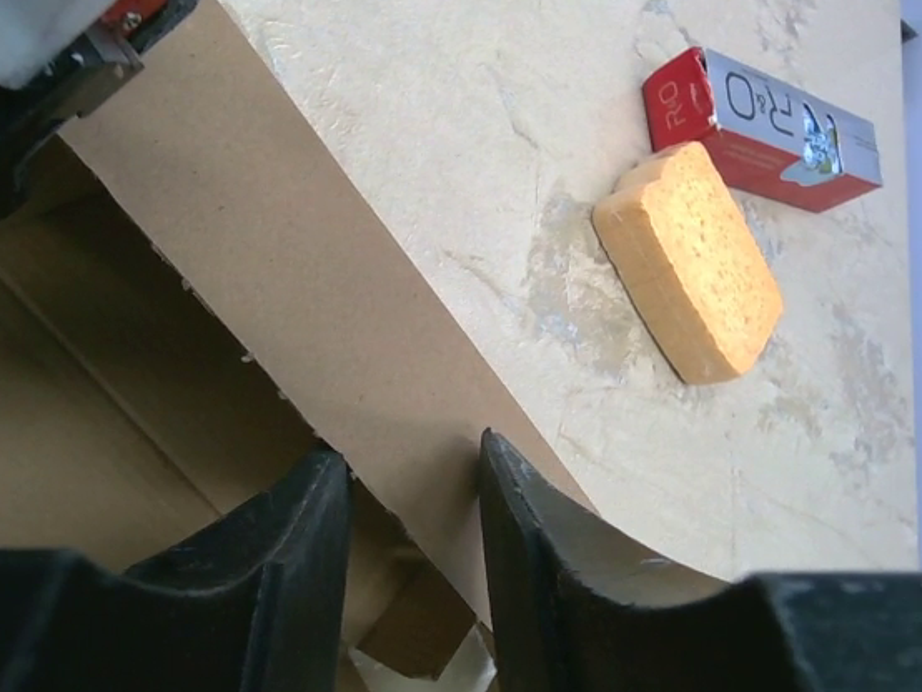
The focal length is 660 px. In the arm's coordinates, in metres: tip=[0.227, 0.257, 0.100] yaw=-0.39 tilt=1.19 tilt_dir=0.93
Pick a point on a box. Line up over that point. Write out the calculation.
Box: at (783, 145)
Going straight down, the gripper lands at: (414, 446)
Gap right in the picture ≈ 0.261 m
Gap up in the picture ≈ 0.188 m
Picture right, in the arm's axes = (cos(yaw), sin(yaw)) = (cos(-0.39), sin(-0.39)) = (0.925, -0.380)
Picture up, in the arm's axes = (-sin(yaw), cos(yaw)) = (0.380, 0.925)
Move = gap right * picture right + gap up * picture up = 0.261 * (0.925, -0.380) + 0.188 * (0.380, 0.925) = (0.313, 0.075) m
Target = tip + move = (0.227, 0.257) + (0.313, 0.075) = (0.540, 0.332) m
Length of the move = sqrt(0.313^2 + 0.075^2) = 0.322 m
Lined up before the move (within 0.02 m)? 0.322 >= 0.02, so no
